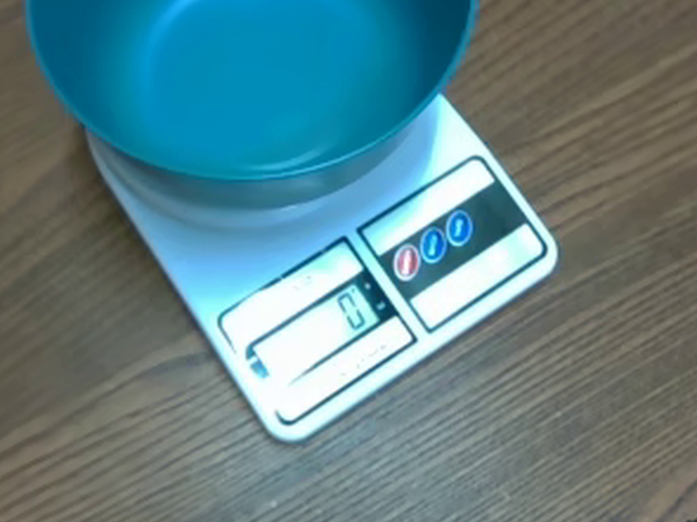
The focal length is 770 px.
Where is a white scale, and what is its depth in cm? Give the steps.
Pixel: (334, 286)
Opposite edges: (184, 297), (459, 113)
Size in pixels = √((459 - 184)² + (297 - 113)²) = 331 px
Actual size ≈ 15.0 cm
Distance from the camera = focal length × actual size / size in pixels = 770 × 15.0 / 331 = 34.9 cm
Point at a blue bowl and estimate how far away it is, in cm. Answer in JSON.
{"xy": [249, 3], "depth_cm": 34.9}
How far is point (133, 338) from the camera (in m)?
0.346
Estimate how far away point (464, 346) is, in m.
0.342
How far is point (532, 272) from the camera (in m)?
0.337
